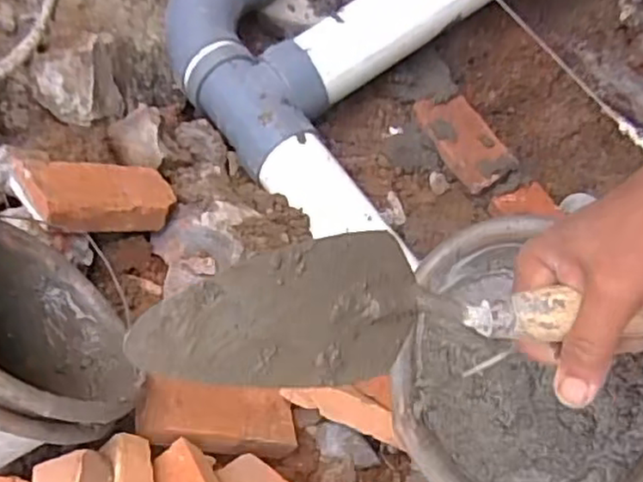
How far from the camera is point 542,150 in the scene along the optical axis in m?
1.358

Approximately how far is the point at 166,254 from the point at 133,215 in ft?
0.278

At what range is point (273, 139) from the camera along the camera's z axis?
3.424 feet

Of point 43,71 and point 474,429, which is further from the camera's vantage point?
point 43,71

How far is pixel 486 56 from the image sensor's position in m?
1.353

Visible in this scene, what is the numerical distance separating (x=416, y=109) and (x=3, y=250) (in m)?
0.733

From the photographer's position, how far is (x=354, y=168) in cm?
117.9

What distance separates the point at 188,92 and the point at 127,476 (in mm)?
711

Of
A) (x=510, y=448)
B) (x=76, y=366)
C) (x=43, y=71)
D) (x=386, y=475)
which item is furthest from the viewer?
(x=43, y=71)

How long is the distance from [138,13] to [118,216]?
2.154ft

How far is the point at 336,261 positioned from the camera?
323 millimetres

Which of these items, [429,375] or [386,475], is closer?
[429,375]

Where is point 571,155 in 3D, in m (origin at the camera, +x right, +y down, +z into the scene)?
(0.504, -0.160, 1.353)

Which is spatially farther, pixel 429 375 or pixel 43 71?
pixel 43 71

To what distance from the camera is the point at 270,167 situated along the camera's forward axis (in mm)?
1045

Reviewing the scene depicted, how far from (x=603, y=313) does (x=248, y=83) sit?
2.874 feet

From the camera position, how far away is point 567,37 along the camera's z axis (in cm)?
140.3

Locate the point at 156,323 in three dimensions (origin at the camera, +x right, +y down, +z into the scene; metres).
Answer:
(-0.071, 0.038, 0.292)

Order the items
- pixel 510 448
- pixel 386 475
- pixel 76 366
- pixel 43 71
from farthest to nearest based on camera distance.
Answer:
1. pixel 43 71
2. pixel 386 475
3. pixel 76 366
4. pixel 510 448

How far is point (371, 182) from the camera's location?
1.160 metres

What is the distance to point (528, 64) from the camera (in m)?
1.382

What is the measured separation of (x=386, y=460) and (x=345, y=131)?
61.4cm

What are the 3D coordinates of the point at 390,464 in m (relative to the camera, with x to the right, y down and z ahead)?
(0.092, 0.294, 0.826)
